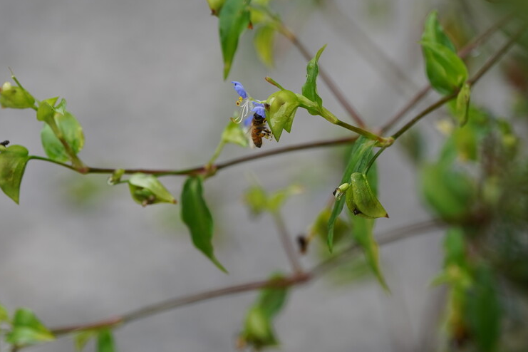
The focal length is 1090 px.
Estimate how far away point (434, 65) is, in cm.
39.5
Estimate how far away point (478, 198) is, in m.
0.545
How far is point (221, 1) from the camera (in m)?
0.385
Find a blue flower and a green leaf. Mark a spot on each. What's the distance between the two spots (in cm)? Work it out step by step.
Blue flower: at (246, 106), depth ≈ 37.3 cm
Green leaf: at (352, 166), depth ≈ 34.3 cm
Offset across the image ≈ 4.0 cm
Depth offset = 37.3 - 34.3 = 3.0 cm
Distance = √(offset across the image² + depth offset²) = √(4.0² + 3.0²) = 5.0 cm
